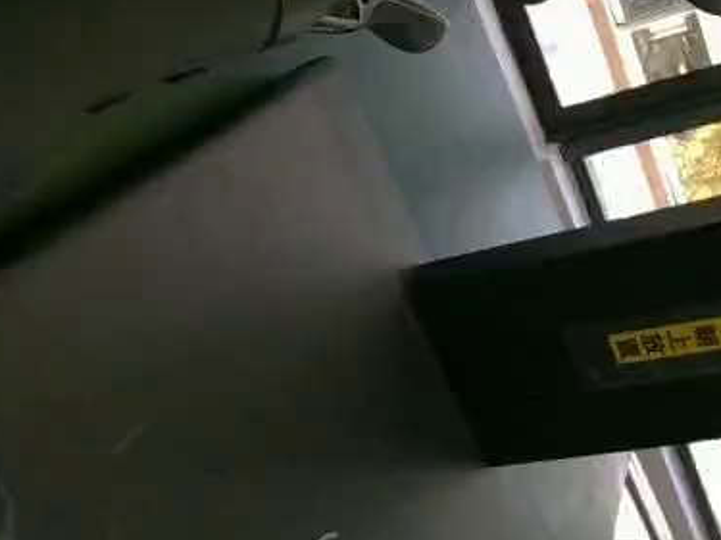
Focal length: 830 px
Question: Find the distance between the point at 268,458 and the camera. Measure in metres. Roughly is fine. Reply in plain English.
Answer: The camera's distance to the point at 268,458 comes out to 0.36 m.

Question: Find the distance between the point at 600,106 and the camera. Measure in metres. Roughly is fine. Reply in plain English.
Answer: Seen from the camera, the point at 600,106 lies at a depth of 2.05 m.

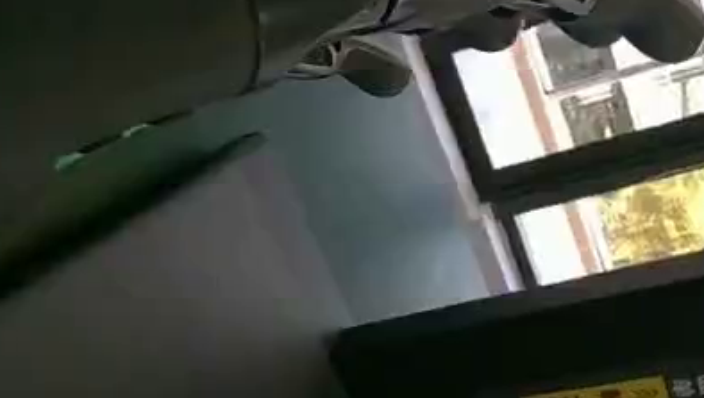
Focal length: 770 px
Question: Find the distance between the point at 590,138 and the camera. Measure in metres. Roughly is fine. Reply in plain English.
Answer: The camera's distance to the point at 590,138 comes out to 2.02 m.

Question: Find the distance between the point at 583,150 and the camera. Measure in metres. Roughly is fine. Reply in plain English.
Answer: Seen from the camera, the point at 583,150 lies at a depth of 2.03 m.

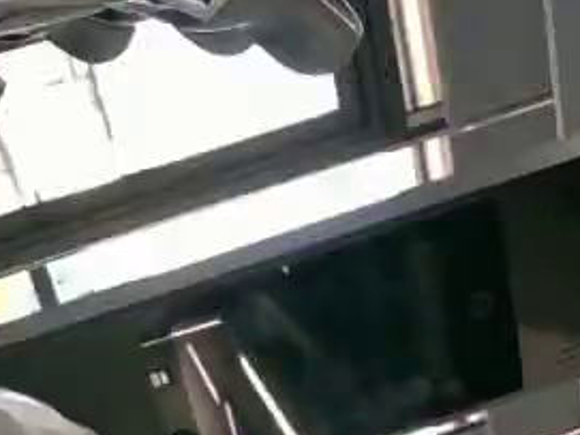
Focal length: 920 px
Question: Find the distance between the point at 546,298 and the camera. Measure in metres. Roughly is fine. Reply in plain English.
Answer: The camera's distance to the point at 546,298 comes out to 0.51 m.

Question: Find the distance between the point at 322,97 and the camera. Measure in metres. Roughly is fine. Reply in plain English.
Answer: Seen from the camera, the point at 322,97 lies at a depth of 2.21 m.

